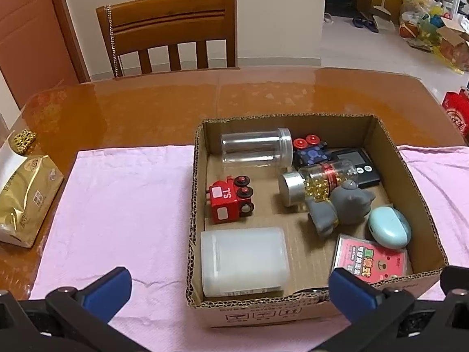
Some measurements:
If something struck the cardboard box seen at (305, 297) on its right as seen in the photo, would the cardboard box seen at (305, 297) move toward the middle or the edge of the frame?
The middle
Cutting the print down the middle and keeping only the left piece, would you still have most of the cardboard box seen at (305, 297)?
No
